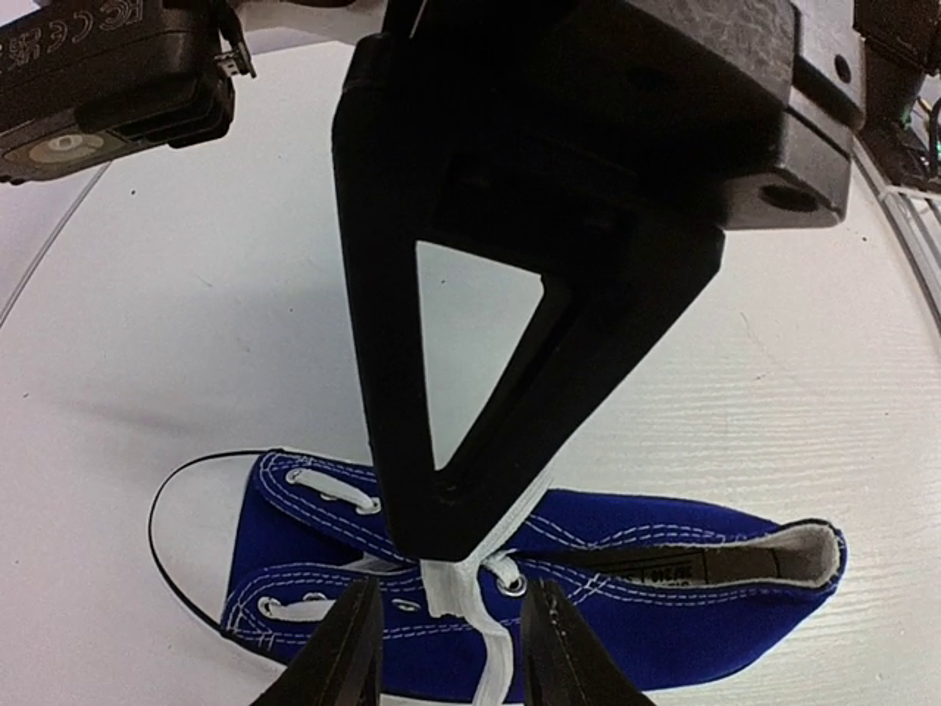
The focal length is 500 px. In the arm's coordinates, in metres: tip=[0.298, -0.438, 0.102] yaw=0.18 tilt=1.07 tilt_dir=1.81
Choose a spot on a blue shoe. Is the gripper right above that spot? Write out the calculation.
Blue shoe: at (687, 587)
Spot straight below the gripper: (478, 615)
Error right in the image ~ 0.064 m
Error up in the image ~ 0.002 m
Image right, in the arm's axes = (cos(yaw), sin(yaw)) = (cos(0.18), sin(0.18)) = (0.984, 0.179)
Image up, in the arm's axes = (-sin(yaw), cos(yaw)) = (-0.179, 0.984)
Move = error right * image right + error up * image up = 0.064 * (0.984, 0.179) + 0.002 * (-0.179, 0.984) = (0.063, 0.013) m
Goal = tip + move = (0.298, -0.438) + (0.063, 0.013) = (0.361, -0.425) m
Distance to move = sqrt(0.063**2 + 0.013**2) = 0.064 m
Lined up (within 0.02 m)? 0.064 >= 0.02, so no
